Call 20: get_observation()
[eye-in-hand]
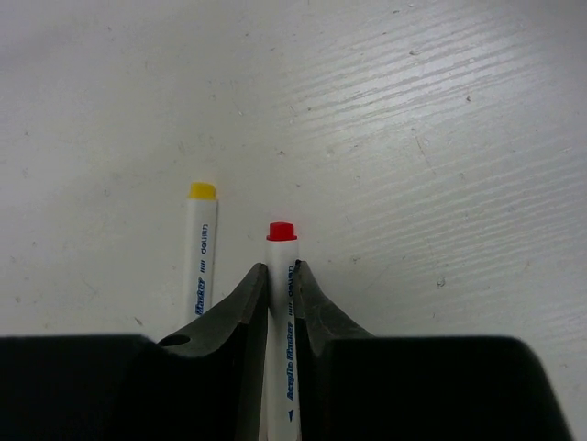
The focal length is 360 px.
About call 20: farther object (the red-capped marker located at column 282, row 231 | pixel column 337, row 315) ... The red-capped marker located at column 282, row 231
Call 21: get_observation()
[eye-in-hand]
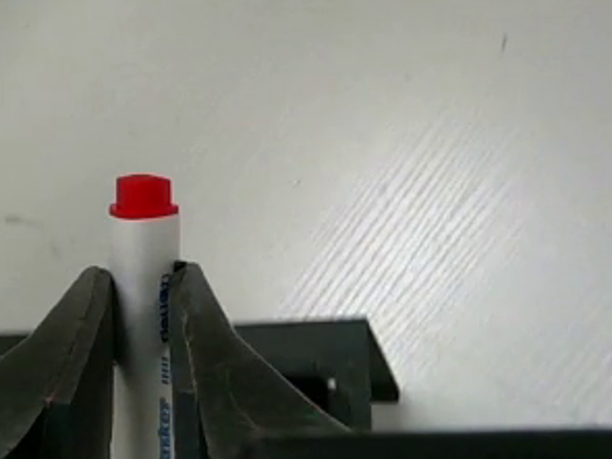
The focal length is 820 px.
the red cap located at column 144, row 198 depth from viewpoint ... 14.1 centimeters
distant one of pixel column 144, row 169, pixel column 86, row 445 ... Pixel column 144, row 169
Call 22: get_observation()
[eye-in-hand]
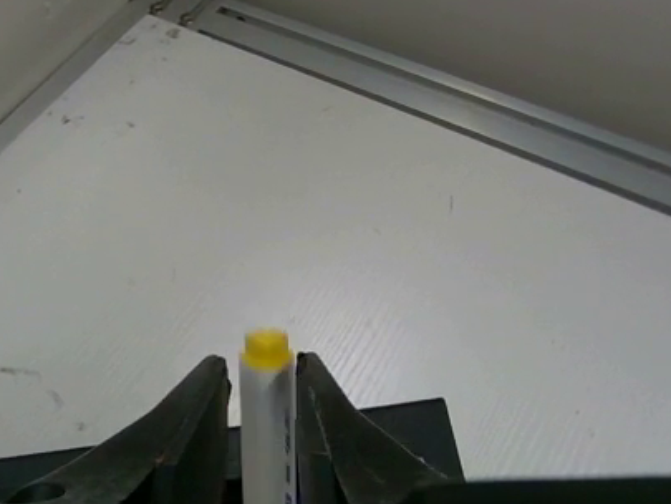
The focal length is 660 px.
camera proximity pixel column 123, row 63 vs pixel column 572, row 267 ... Pixel column 572, row 267
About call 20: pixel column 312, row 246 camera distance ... 15.0 centimeters
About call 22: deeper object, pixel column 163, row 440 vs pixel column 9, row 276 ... Pixel column 9, row 276
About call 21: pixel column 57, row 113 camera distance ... 44.2 centimeters
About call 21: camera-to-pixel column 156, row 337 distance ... 14.4 centimeters
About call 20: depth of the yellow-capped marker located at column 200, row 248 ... 15.4 centimeters
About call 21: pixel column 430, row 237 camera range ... 38.2 centimeters
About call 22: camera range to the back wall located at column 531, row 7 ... 41.0 centimeters
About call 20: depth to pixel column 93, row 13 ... 16.1 centimeters
